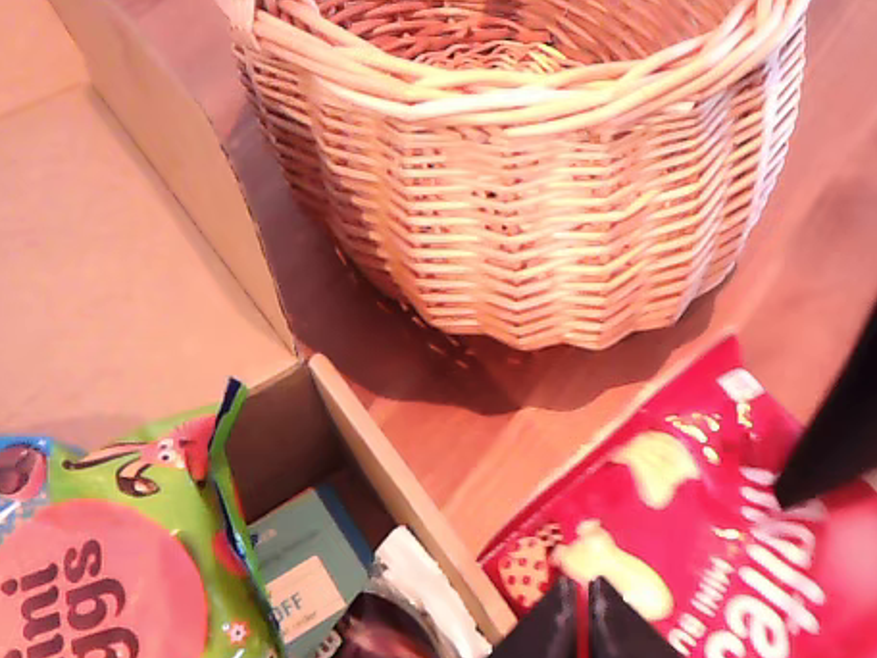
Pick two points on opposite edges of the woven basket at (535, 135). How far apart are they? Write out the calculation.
Physical size ≈ 16.9 cm
Opposite edges: (275, 147), (785, 147)
Size in pixels = 785 − 275 = 510 px
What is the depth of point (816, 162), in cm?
38.4
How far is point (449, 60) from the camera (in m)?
0.398
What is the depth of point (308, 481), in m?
0.295
